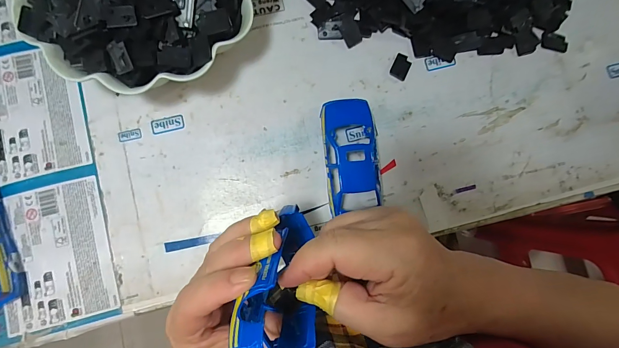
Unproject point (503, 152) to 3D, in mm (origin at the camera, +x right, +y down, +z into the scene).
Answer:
(205, -22, 339)

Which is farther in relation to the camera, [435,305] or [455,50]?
[455,50]

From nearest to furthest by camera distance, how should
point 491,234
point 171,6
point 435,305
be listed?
point 435,305 < point 171,6 < point 491,234

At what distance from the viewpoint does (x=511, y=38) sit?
34.3 centimetres

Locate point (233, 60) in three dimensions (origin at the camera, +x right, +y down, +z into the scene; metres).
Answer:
(-0.081, -0.121, 0.341)

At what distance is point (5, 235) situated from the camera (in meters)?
0.308

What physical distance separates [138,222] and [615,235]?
0.832m

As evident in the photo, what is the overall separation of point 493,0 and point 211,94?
0.306 metres

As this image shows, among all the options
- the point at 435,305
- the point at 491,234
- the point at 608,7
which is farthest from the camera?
the point at 491,234

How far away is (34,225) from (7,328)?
10.1 cm

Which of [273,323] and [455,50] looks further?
[455,50]

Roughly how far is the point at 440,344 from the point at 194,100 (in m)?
0.306

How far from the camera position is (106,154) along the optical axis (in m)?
0.328

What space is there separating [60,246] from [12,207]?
0.064 metres

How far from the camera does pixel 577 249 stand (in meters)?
0.727

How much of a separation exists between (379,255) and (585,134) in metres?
0.324

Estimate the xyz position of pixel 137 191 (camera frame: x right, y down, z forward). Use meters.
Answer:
(-0.174, 0.018, 0.324)

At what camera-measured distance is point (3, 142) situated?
1.064ft

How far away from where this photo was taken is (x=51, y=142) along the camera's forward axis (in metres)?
0.326

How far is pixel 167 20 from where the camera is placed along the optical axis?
270mm

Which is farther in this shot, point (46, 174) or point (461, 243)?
point (461, 243)

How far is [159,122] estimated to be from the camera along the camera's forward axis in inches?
13.10

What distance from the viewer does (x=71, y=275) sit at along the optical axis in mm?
310
